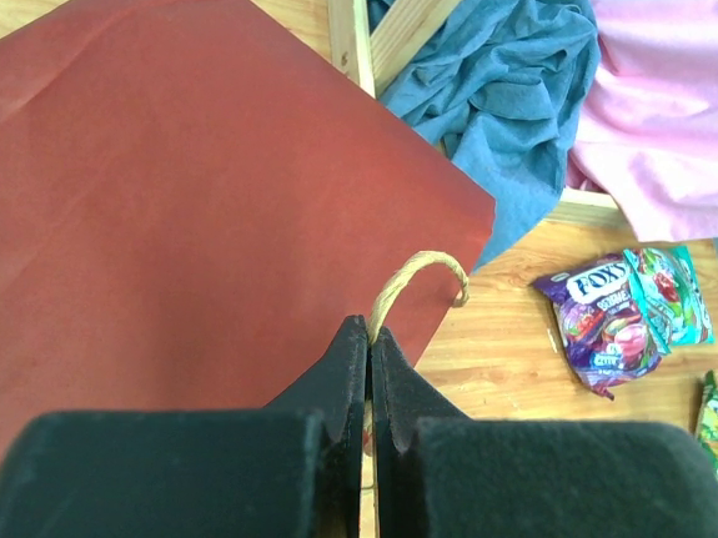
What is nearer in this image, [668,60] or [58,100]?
[58,100]

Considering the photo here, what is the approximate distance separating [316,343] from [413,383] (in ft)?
0.36

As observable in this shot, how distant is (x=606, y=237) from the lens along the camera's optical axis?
1.976 feet

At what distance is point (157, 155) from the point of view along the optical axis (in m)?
0.23

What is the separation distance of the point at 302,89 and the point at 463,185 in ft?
0.33

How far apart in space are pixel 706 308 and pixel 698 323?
9.1 cm

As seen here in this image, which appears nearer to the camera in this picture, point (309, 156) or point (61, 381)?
point (61, 381)

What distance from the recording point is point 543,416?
0.48 meters

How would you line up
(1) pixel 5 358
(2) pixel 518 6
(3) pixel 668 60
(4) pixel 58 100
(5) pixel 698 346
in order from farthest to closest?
1. (5) pixel 698 346
2. (3) pixel 668 60
3. (2) pixel 518 6
4. (4) pixel 58 100
5. (1) pixel 5 358

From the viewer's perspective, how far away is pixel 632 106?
56.6 cm

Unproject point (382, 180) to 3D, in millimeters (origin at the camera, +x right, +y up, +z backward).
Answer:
(12, 43, -239)

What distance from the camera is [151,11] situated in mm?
248

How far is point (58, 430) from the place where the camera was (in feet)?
0.11

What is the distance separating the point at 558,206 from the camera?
0.52m

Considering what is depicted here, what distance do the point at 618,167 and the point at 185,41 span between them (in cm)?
48.5

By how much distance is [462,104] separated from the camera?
483mm

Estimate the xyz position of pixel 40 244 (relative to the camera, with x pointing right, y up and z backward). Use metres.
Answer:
(-0.129, 0.010, -0.199)

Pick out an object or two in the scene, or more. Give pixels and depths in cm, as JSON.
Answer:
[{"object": "red paper", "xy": [190, 181], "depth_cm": 22.4}]
